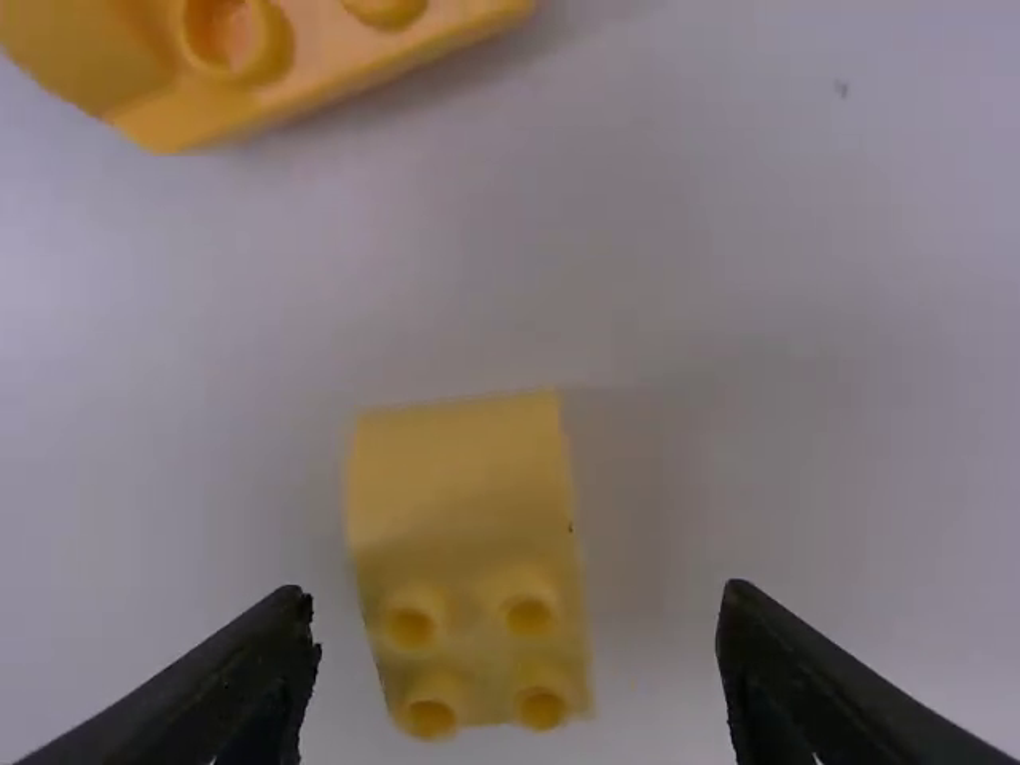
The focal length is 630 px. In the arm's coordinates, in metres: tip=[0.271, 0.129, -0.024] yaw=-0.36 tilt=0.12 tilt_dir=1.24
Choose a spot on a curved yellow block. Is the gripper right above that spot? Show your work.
Curved yellow block: pixel (464, 496)
Where the gripper would land: (516, 619)
Error right in the image ~ -0.006 m
Error up in the image ~ 0.024 m
Image right, in the arm's axes = (cos(yaw), sin(yaw)) = (cos(-0.36), sin(-0.36)) = (0.936, -0.352)
Image up, in the arm's axes = (-sin(yaw), cos(yaw)) = (0.352, 0.936)
Move = error right * image right + error up * image up = -0.006 * (0.936, -0.352) + 0.024 * (0.352, 0.936) = (0.003, 0.025) m
New position = tip + move = (0.271, 0.129) + (0.003, 0.025) = (0.274, 0.154) m
Distance to move = sqrt(0.003**2 + 0.025**2) = 0.025 m
Lined up (within 0.02 m)? 0.025 >= 0.02, so no
